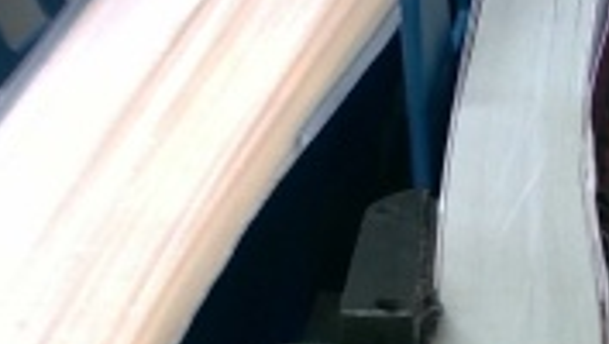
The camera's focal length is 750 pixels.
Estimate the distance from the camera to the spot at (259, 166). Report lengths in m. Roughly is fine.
0.10 meters
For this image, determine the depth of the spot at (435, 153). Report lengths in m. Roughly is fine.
0.09 meters
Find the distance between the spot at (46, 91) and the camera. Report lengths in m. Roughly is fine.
0.13 meters
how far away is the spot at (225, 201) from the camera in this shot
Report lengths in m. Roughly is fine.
0.10 meters
